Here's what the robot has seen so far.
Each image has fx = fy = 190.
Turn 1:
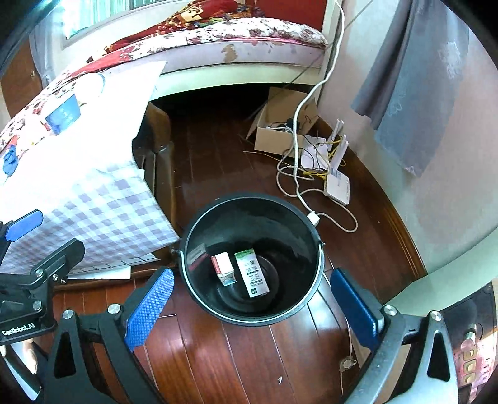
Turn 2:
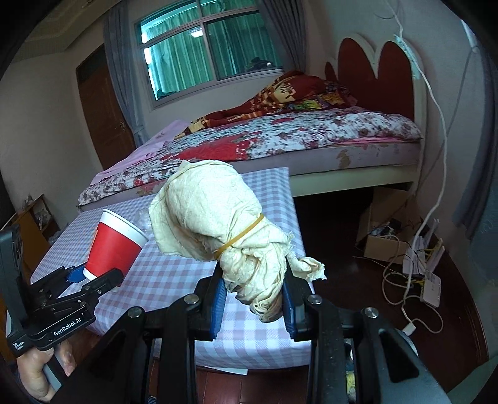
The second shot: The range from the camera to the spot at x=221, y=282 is 0.092 m.
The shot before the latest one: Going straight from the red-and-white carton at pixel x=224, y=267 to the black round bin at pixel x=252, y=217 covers 0.132 m.
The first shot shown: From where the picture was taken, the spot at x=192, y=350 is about 0.396 m away.
